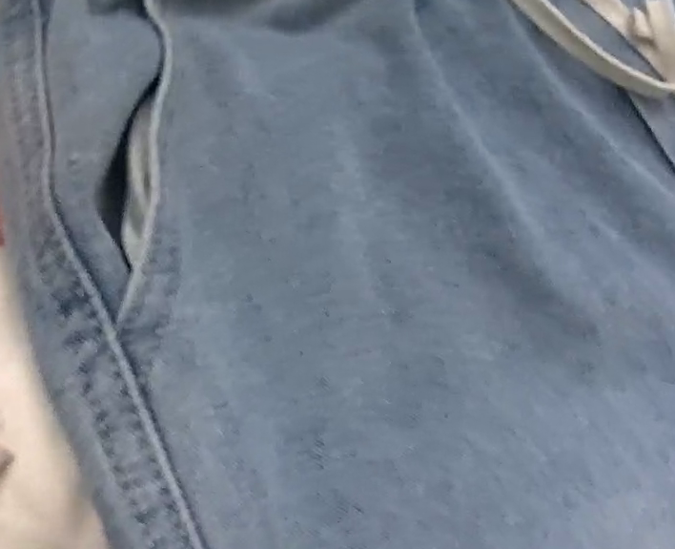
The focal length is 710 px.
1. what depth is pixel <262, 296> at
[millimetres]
174
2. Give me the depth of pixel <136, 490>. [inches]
5
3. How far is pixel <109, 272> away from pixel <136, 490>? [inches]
2
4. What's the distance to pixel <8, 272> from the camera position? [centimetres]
16
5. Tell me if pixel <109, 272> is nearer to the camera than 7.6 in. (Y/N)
Y.
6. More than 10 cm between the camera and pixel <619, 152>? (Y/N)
Y.
